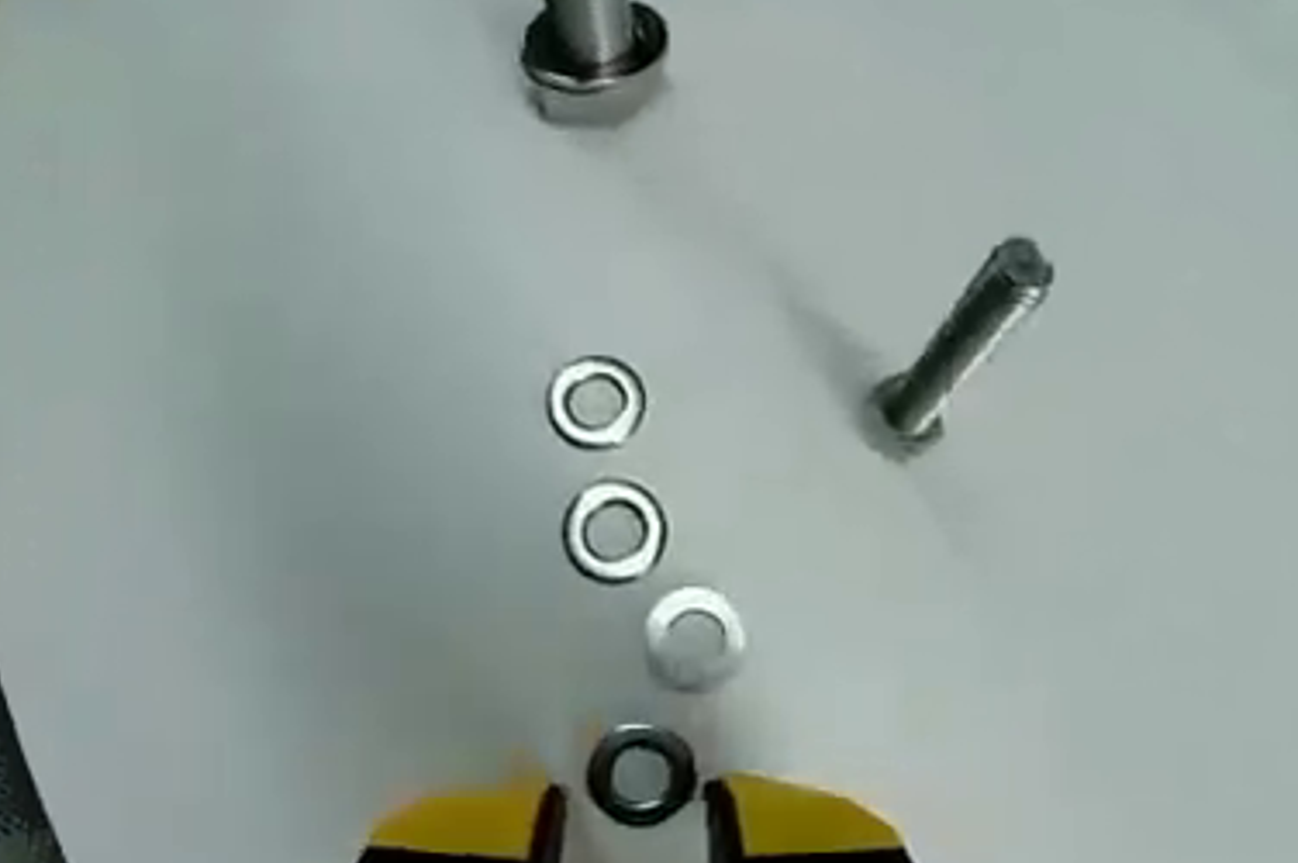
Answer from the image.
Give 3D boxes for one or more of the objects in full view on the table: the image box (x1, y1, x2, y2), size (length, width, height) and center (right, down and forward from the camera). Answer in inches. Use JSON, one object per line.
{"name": "silver metal bolt", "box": [873, 238, 1053, 449], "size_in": [0.5, 0.3, 2.4], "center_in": [2.0, -0.4, 4.5]}

